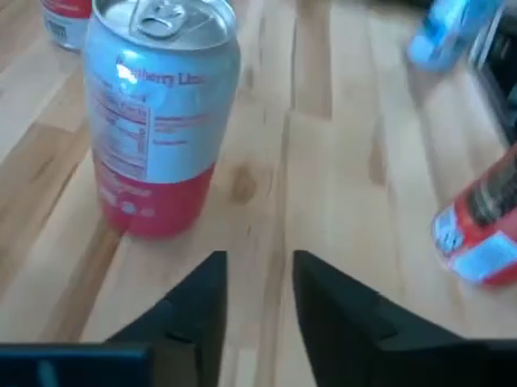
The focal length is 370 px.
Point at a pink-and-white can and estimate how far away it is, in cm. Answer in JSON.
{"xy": [162, 112], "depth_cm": 14.0}
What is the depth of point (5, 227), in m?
0.203
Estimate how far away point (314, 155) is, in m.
0.290
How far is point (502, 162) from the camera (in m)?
0.209
